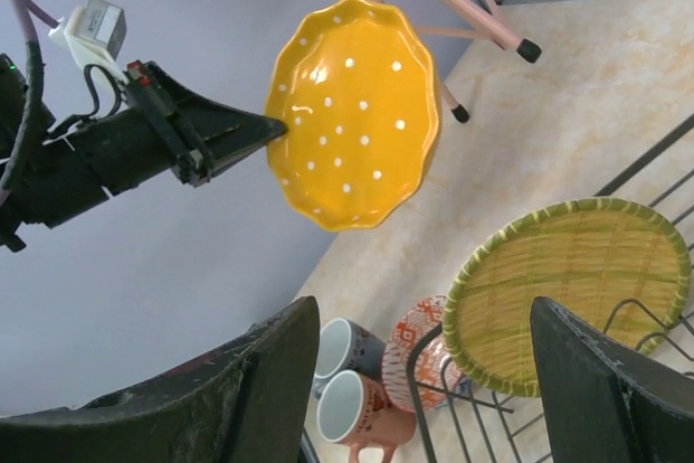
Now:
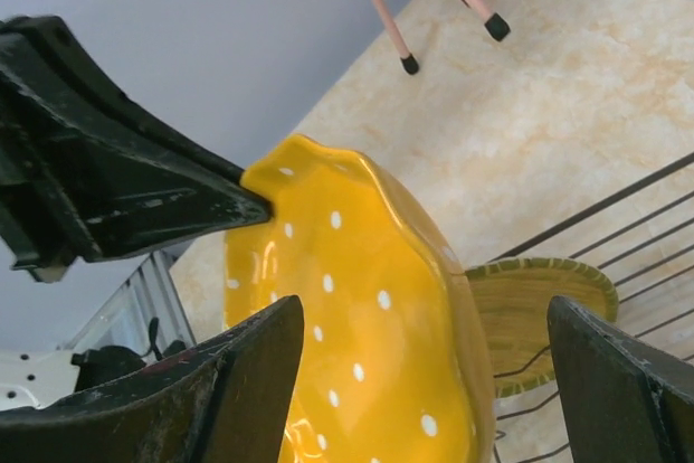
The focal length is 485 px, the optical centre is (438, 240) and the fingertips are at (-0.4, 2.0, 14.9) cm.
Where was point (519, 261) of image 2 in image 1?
[565, 204]
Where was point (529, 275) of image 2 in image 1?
[583, 225]
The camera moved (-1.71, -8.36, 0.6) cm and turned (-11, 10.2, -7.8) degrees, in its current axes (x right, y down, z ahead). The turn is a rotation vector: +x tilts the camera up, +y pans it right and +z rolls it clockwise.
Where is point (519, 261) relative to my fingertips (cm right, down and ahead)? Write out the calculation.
Same point in image 1: (565, 204)
Lens distortion: small
Without the rotation = (565, 204) rotated by (11, -10.2, 7.8) degrees = (488, 123)
Shift in y = 123 - 261 = -138 px
Pixels from centre = 123 - 240 = -117 px
Depth = (focal length * move down - pixels from centre * move ahead) / shift = (485 * (-8.36) - (-117) * 0.6) / (-138) = (-4054.6 - (-70.2)) / (-138) = -3984.4 / (-138) = 28.9 cm
Right of the camera = (x - centre x) * depth / focal length = (519 - 438) * 28.9 / 485 = 4.8 cm
Down from the camera = (y - centre y) * depth / focal length = (261 - 240) * 28.9 / 485 = 1.3 cm
From the fingertips = (right, down, depth) - fingertips = (4.8, 1.3, 28.9) - (-0.4, 2.0, 14.9) = (5.2, -0.7, 14.0) cm
Between the fingers? no
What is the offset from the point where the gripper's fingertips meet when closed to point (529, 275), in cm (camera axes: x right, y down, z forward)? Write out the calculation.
Same point in image 1: (583, 225)
Lens distortion: small
Without the rotation = (583, 225) rotated by (11, -10.2, 7.8) degrees = (502, 146)
Shift in y = 146 - 275 = -129 px
Pixels from centre = 146 - 240 = -94 px
Depth = (focal length * move down - pixels from centre * move ahead) / shift = (485 * (-8.36) - (-94) * 0.6) / (-129) = (-4054.6 - (-56.4)) / (-129) = -3998.2 / (-129) = 31.0 cm
Right of the camera = (x - centre x) * depth / focal length = (529 - 438) * 31.0 / 485 = 5.8 cm
Down from the camera = (y - centre y) * depth / focal length = (275 - 240) * 31.0 / 485 = 2.2 cm
From the fingertips = (right, down, depth) - fingertips = (5.8, 2.2, 31.0) - (-0.4, 2.0, 14.9) = (6.2, 0.2, 16.1) cm
Between the fingers? no
